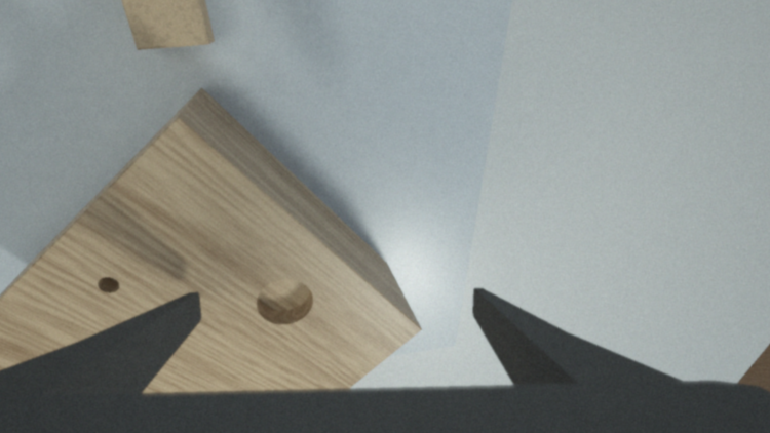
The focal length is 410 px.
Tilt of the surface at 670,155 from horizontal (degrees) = 0
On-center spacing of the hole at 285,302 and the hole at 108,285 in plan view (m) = 0.070
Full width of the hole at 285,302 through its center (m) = 0.025
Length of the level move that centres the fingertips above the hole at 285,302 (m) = 0.025
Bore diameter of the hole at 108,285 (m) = 0.008
